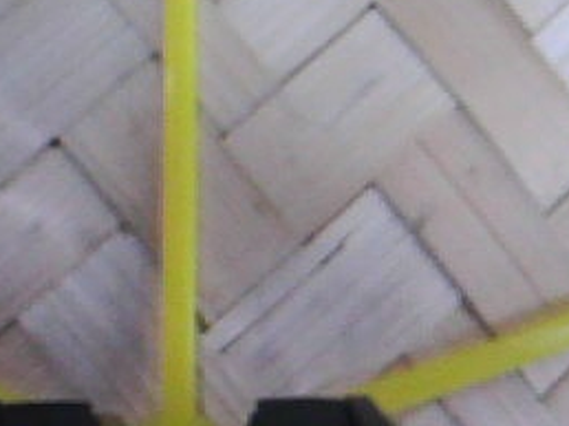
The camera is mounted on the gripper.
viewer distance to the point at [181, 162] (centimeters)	12.8
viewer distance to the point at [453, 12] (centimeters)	13.8
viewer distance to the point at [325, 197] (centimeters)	13.1
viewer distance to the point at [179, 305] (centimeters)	12.5
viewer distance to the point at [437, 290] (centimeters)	13.4
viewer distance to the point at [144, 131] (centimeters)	12.9
